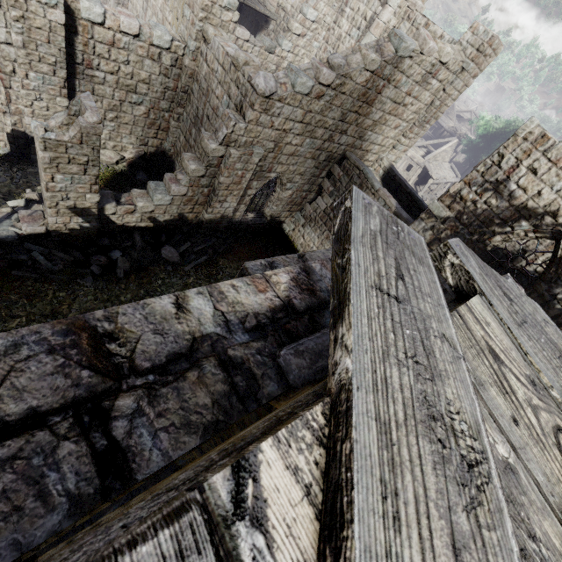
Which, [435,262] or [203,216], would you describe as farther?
[203,216]

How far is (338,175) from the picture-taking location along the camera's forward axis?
535 inches

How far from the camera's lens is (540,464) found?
121 cm

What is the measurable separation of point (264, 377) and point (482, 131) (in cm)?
5912

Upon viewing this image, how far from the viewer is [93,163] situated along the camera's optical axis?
798 cm

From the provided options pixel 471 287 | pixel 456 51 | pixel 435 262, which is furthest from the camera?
pixel 456 51

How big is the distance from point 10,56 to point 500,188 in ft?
52.7

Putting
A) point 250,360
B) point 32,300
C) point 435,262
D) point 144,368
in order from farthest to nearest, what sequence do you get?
point 32,300
point 435,262
point 250,360
point 144,368

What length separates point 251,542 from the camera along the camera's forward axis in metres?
0.63

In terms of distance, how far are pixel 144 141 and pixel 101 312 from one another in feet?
50.3

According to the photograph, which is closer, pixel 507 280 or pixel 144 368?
pixel 144 368

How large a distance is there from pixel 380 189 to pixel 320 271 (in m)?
11.5

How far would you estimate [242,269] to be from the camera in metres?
2.32

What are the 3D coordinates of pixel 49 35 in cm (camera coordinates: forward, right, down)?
(898, -739, -784)

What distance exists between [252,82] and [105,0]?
1930 cm

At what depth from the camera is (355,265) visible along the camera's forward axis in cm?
114

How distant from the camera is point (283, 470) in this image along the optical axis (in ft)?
2.38

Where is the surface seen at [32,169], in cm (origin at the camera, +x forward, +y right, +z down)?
(1155, -1024, -460)

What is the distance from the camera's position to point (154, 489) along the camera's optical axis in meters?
0.72

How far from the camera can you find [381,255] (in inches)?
50.3

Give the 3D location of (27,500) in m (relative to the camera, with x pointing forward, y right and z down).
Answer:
(0.87, -0.78, 0.68)

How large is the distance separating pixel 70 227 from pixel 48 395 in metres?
10.6

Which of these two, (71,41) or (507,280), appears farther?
(71,41)
